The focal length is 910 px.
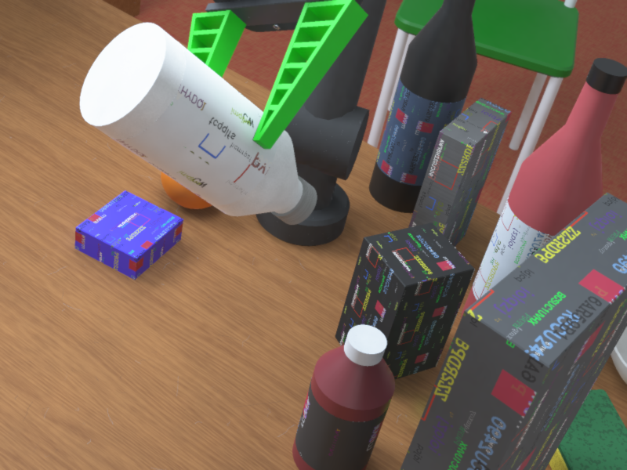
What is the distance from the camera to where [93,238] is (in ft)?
2.89

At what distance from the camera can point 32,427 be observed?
2.395 feet

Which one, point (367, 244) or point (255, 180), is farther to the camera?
point (367, 244)

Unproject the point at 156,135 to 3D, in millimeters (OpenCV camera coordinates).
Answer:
(-83, -53, 482)

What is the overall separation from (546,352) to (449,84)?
20.06 inches

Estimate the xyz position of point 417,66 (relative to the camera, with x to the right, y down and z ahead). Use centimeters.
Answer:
(10.8, -17.6, 95.1)

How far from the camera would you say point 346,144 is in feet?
2.94

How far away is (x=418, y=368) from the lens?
85.4 cm

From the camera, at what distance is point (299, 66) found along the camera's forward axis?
519 mm

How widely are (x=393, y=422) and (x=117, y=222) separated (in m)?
0.33

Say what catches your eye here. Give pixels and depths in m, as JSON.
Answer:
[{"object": "bottle", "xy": [192, 126], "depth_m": 0.488}]

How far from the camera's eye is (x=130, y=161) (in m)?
1.03

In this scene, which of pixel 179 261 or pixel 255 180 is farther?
pixel 179 261

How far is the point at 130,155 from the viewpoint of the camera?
1040 mm

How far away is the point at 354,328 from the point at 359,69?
30.7cm

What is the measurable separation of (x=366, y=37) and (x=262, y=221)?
0.23m

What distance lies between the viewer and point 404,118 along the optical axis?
0.99 metres

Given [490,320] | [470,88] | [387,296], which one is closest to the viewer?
[490,320]
